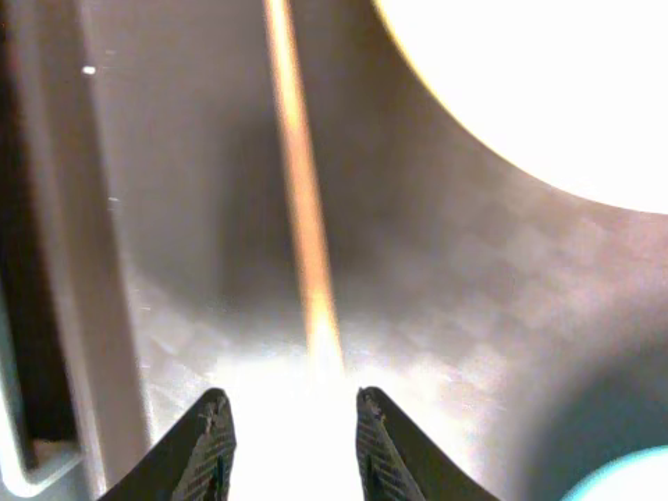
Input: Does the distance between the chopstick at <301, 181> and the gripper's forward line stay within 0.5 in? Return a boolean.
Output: false
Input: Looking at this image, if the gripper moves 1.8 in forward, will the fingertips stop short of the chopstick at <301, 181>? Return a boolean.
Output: true
